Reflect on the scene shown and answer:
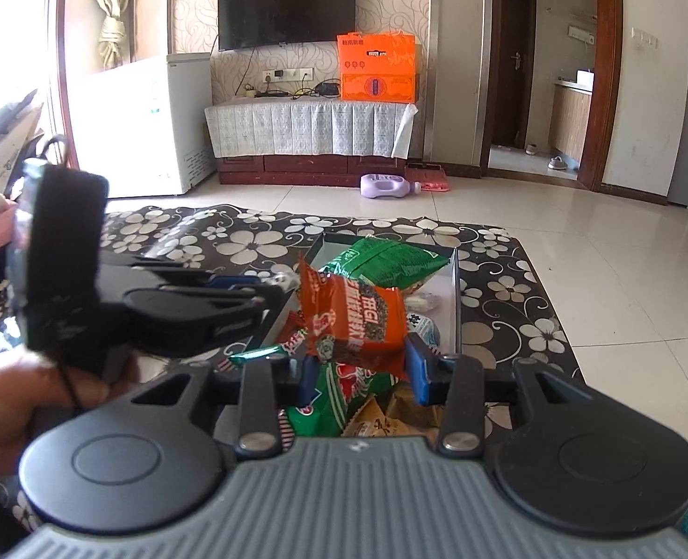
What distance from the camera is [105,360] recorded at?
0.131 m

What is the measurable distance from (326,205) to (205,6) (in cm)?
171.7

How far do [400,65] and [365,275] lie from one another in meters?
1.598

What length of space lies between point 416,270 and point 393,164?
1.615 meters

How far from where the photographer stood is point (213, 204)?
1.792 metres

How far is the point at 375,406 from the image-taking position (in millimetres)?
225

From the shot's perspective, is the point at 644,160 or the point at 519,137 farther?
the point at 519,137

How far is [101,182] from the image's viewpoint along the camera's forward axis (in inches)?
4.13

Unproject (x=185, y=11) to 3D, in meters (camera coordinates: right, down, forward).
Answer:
(-1.155, -1.850, 1.703)

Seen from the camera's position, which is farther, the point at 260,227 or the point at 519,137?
the point at 519,137

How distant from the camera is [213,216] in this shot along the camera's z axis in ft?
1.869

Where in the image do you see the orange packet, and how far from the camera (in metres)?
(355, 320), 0.133 metres

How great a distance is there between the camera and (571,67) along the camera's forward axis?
2412mm

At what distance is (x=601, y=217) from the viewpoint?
1.701 m

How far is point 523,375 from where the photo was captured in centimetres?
7.8

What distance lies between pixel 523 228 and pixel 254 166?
1.540m

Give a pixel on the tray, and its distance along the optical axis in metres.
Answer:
(455, 297), 0.344 metres

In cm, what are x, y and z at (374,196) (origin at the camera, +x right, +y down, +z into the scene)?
(16.0, -43.3, 177.8)
